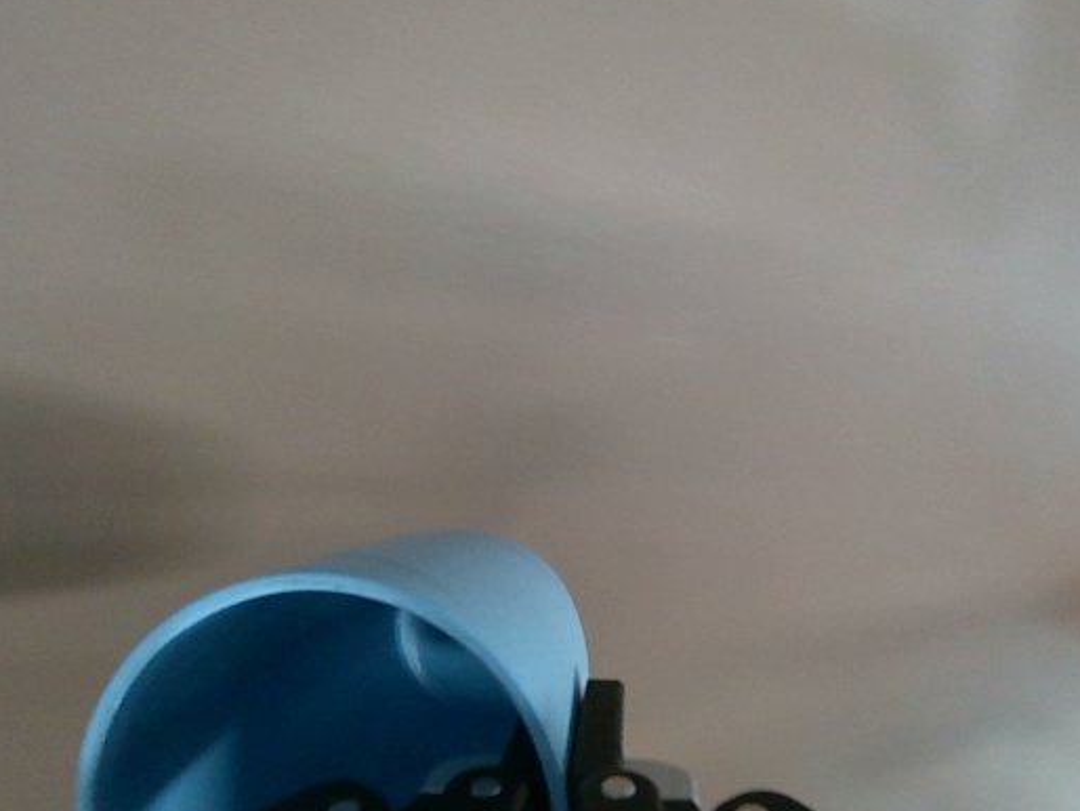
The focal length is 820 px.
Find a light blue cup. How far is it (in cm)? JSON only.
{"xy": [387, 667], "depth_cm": 21.4}
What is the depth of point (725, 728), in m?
0.51
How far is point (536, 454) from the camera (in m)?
0.37
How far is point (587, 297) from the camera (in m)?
0.36
